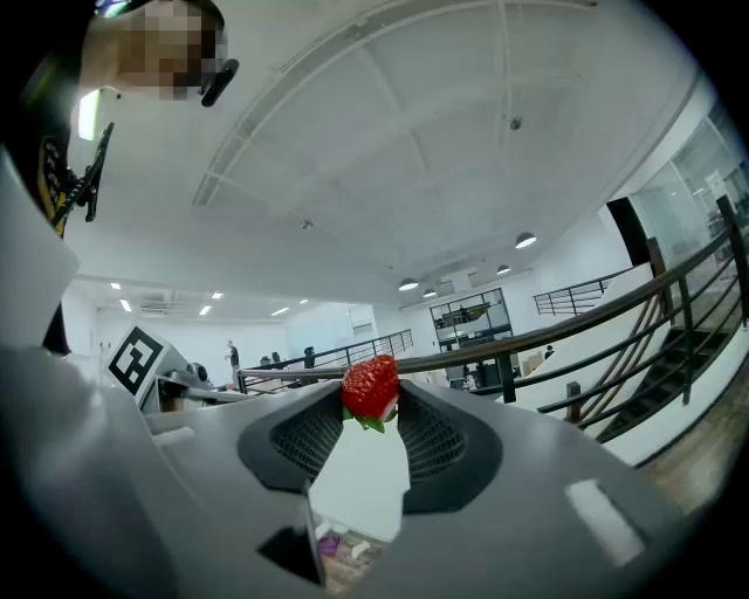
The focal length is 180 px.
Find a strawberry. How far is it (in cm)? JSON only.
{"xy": [372, 386], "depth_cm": 7.6}
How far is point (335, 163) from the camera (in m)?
2.24
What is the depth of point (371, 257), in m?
4.94
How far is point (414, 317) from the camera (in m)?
6.86
